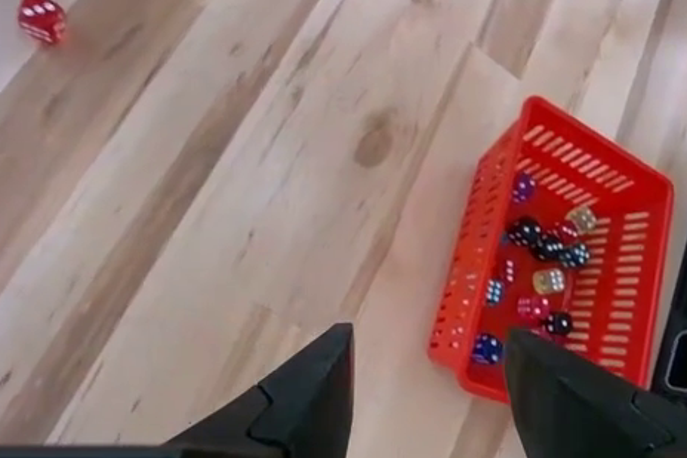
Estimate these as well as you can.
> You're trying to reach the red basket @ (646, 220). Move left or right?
right
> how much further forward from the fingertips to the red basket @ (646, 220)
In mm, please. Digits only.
181
